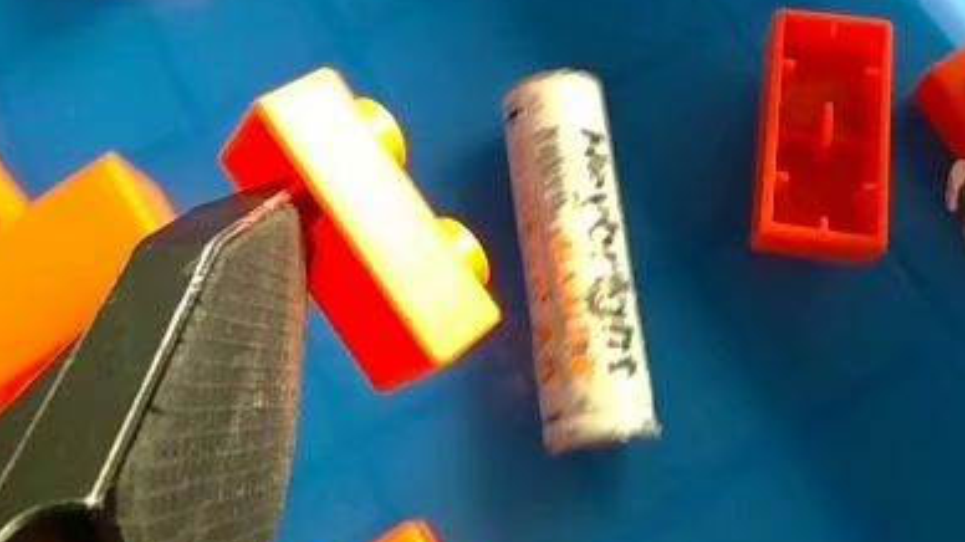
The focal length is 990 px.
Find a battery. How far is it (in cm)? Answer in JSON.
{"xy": [595, 391], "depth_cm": 11.6}
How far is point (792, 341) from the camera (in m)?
0.128
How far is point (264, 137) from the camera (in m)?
0.099
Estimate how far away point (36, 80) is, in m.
0.149
